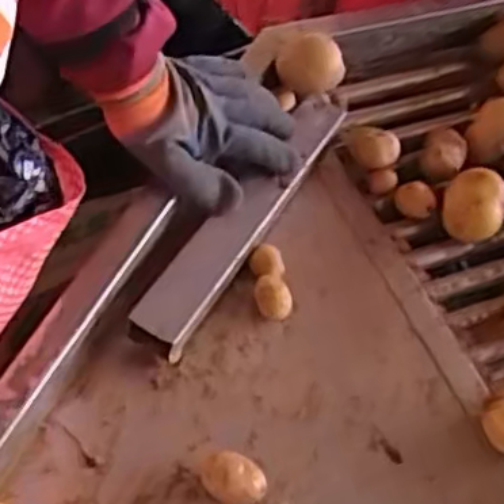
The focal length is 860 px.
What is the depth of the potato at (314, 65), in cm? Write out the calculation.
Edges: (274, 65), (345, 65)
Physical size ≈ 6.1 cm
Size in the image = 345 − 274 = 71 px
Distance = focal length × physical size ÷ size in the image = 860 × 6.1 ÷ 71 = 73.9 cm
